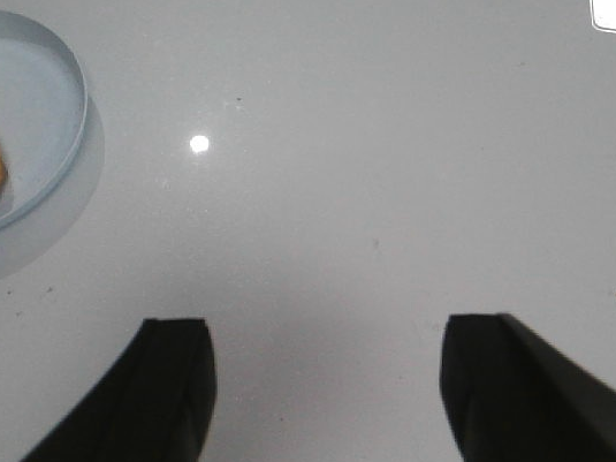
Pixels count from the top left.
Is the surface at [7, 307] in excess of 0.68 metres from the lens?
no
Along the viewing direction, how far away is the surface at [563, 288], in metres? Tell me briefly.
Approximately 0.353 metres.
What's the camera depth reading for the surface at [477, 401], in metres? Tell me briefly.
Its depth is about 0.091 metres.
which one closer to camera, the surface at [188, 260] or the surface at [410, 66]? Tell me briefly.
Closer: the surface at [188, 260]
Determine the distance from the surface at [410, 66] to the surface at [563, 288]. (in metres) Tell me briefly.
roughly 0.189 metres
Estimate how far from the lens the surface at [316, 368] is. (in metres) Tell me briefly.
It's 0.331 metres away.
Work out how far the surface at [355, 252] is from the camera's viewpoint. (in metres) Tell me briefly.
Looks like 0.358 metres.
